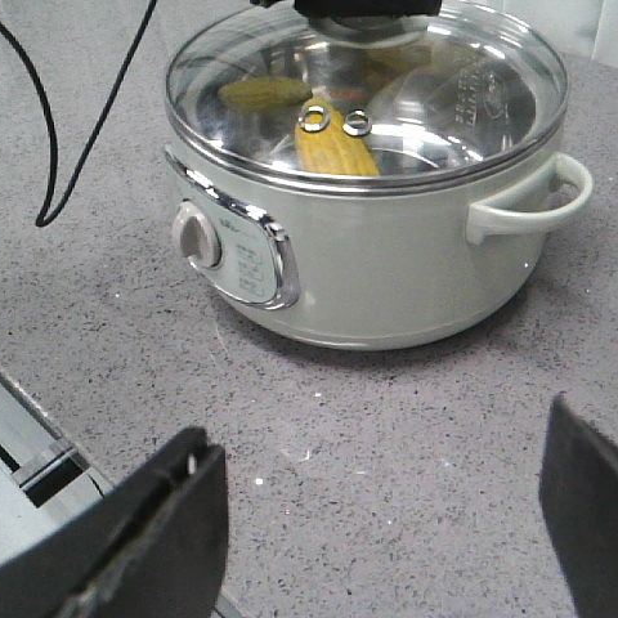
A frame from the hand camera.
The round knob at pixel x=196, y=238 has a width of 3.4 cm.
The camera depth at the round knob at pixel x=196, y=238 is 35.5 cm.
The camera depth at the pot at pixel x=385, y=179 is 30.2 cm.
